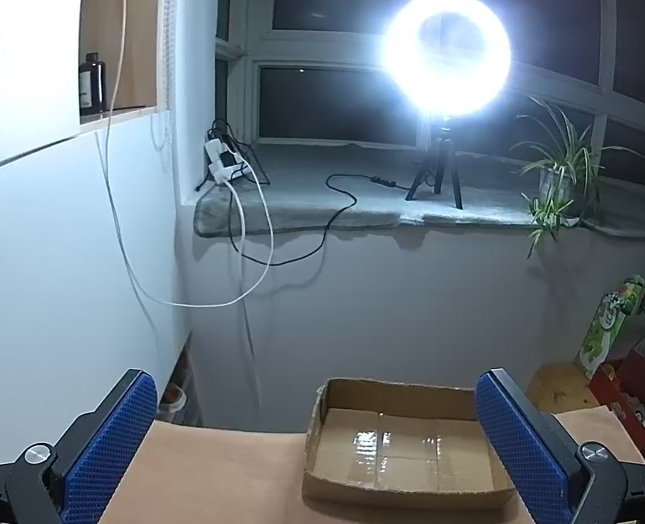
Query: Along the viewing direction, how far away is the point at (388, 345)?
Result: About 0.893 m.
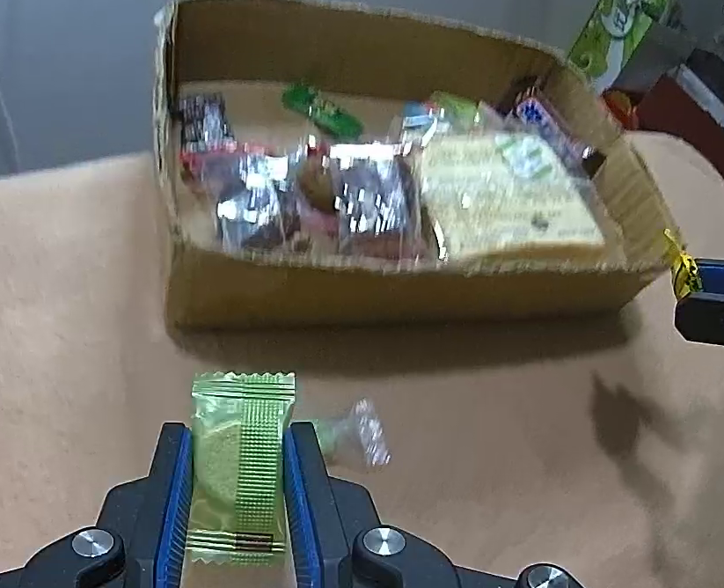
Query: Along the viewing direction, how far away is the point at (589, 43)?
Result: About 0.848 m.
